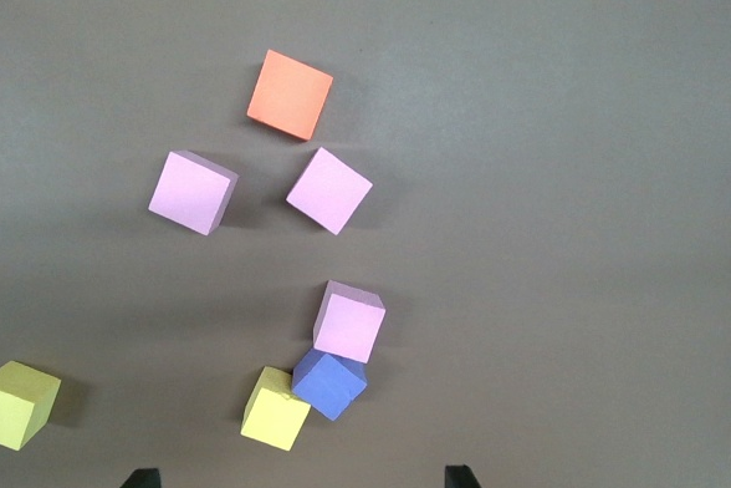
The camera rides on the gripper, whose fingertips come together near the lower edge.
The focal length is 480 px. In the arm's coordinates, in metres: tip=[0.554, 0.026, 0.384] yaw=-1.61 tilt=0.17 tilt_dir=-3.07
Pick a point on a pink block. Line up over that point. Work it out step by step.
Pink block: pixel (193, 191)
Spot straight below the gripper: (315, 256)
Offset right in the image: about -0.111 m
Offset up in the image: about 0.077 m
Image right, in the arm's axes = (cos(yaw), sin(yaw)) = (cos(-1.61), sin(-1.61)) = (-0.039, -0.999)
Image up, in the arm's axes = (-sin(yaw), cos(yaw)) = (0.999, -0.039)
Move = offset right * image right + offset up * image up = -0.111 * (-0.039, -0.999) + 0.077 * (0.999, -0.039) = (0.081, 0.108) m
New position = tip + move = (0.554, 0.026) + (0.081, 0.108) = (0.635, 0.134) m
Distance to move = sqrt(0.081^2 + 0.108^2) = 0.135 m
Lined up already (within 0.02 m)? 0.135 >= 0.02, so no
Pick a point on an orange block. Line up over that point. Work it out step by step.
Orange block: pixel (290, 92)
Spot straight below the gripper: (315, 256)
Offset right in the image: about -0.019 m
Offset up in the image: about 0.161 m
Image right, in the arm's axes = (cos(yaw), sin(yaw)) = (cos(-1.61), sin(-1.61)) = (-0.039, -0.999)
Image up, in the arm's axes = (-sin(yaw), cos(yaw)) = (0.999, -0.039)
Move = offset right * image right + offset up * image up = -0.019 * (-0.039, -0.999) + 0.161 * (0.999, -0.039) = (0.162, 0.013) m
New position = tip + move = (0.554, 0.026) + (0.162, 0.013) = (0.716, 0.039) m
Distance to move = sqrt(0.162^2 + 0.013^2) = 0.163 m
Lined up already (within 0.02 m)? 0.163 >= 0.02, so no
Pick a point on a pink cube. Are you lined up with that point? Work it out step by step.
Pink cube: pixel (351, 315)
Spot straight below the gripper: (315, 256)
Offset right in the image: about 0.035 m
Offset up in the image: about -0.050 m
Image right, in the arm's axes = (cos(yaw), sin(yaw)) = (cos(-1.61), sin(-1.61)) = (-0.039, -0.999)
Image up, in the arm's axes = (-sin(yaw), cos(yaw)) = (0.999, -0.039)
Move = offset right * image right + offset up * image up = 0.035 * (-0.039, -0.999) + (-0.050) * (0.999, -0.039) = (-0.051, -0.033) m
New position = tip + move = (0.554, 0.026) + (-0.051, -0.033) = (0.503, -0.007) m
Distance to move = sqrt((-0.051)^2 + (-0.033)^2) = 0.061 m
Lined up (within 0.02 m)? 0.061 >= 0.02, so no
